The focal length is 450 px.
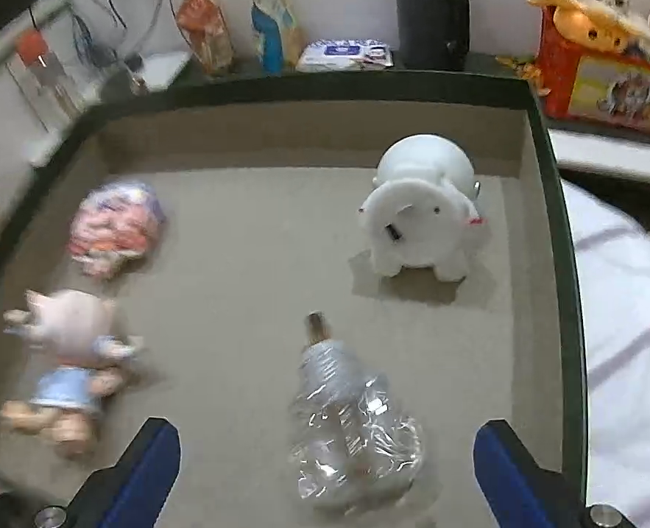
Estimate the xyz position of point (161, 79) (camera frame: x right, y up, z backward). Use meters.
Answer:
(-0.382, 0.444, -0.965)

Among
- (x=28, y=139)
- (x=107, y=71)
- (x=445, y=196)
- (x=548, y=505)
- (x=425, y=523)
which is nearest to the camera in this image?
(x=548, y=505)

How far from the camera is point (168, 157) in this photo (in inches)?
11.31

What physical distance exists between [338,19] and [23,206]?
89.1cm

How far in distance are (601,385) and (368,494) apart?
0.109 m

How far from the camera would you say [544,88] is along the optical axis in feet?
2.569

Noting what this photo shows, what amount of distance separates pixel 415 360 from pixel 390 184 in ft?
0.240

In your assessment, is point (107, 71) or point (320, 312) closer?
point (320, 312)

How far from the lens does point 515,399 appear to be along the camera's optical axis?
0.166 m

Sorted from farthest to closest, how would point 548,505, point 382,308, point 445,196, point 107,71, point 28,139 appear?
point 107,71, point 28,139, point 382,308, point 445,196, point 548,505

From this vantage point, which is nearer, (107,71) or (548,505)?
(548,505)

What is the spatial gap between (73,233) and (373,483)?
0.697 ft

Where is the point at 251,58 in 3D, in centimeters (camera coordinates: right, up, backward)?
(-17.6, 50.2, -101.5)

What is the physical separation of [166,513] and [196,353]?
0.075 metres

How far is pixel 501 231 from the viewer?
218mm

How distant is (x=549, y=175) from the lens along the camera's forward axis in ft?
0.563

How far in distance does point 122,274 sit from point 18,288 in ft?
0.215

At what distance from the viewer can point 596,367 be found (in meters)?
0.168

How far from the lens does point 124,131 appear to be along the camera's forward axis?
0.918ft

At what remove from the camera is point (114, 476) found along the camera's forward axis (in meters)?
0.078

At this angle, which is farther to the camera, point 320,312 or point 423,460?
point 320,312

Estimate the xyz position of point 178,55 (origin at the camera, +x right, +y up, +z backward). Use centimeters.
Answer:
(-36.7, 53.7, -102.8)

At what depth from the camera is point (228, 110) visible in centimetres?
25.8
